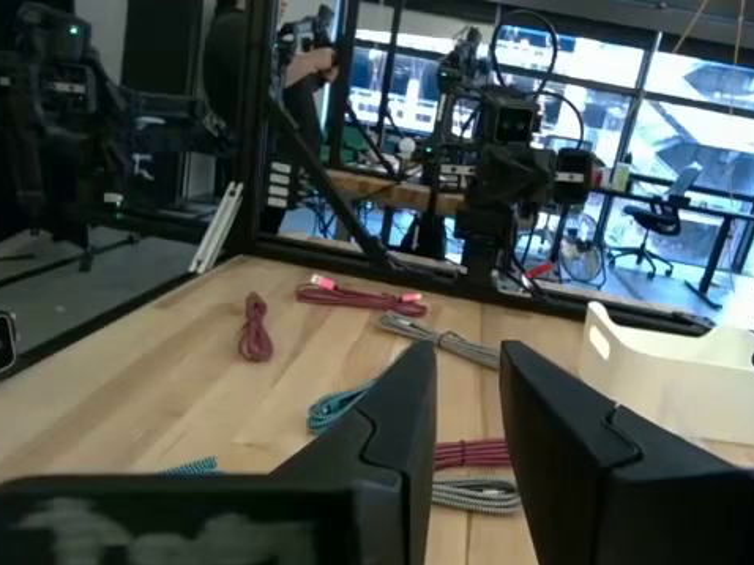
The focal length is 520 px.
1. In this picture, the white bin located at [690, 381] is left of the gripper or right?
Easy: right.
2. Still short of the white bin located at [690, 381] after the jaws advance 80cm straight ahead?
nope
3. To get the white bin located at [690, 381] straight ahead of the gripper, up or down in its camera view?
Down, toward the white bin located at [690, 381].
